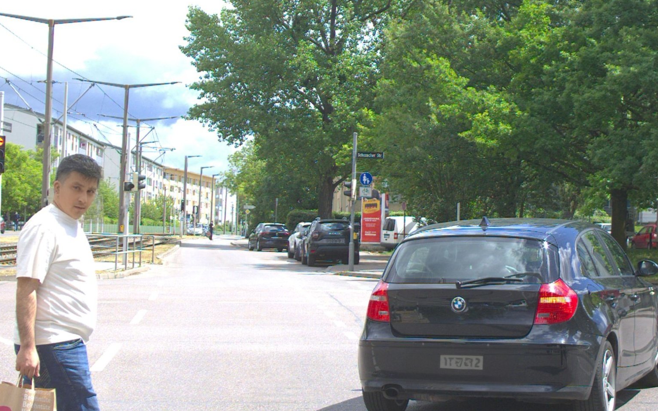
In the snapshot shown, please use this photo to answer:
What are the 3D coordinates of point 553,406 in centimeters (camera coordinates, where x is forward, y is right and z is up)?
(933, 142, -127)

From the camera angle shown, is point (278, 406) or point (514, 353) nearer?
point (514, 353)

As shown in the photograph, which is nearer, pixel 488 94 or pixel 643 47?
pixel 643 47

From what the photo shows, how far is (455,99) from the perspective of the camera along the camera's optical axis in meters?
49.2

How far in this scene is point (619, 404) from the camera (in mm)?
9986

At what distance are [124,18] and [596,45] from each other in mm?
24901

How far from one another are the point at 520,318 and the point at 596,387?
28.9 inches

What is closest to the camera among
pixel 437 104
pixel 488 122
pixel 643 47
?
pixel 643 47

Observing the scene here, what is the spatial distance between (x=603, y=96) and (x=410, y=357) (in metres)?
28.8

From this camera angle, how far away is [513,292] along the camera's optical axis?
942 cm

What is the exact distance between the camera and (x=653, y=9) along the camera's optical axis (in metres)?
36.8

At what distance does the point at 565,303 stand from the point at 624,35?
34.5 metres

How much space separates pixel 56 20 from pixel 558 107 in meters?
26.7

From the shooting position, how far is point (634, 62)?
3591cm

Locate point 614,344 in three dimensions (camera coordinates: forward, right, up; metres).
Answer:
(9.61, 1.86, -0.90)

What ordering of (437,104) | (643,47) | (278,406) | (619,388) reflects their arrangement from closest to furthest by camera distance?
(619,388) → (278,406) → (643,47) → (437,104)

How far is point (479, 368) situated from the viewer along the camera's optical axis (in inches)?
374

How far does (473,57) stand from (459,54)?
12.7 feet

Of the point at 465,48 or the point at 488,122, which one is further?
the point at 465,48

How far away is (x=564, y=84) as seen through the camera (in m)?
42.4

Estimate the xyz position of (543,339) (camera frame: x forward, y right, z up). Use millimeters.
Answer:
(9565, 1394, -864)

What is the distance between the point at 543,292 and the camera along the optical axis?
9.44m

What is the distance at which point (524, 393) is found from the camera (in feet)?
30.4
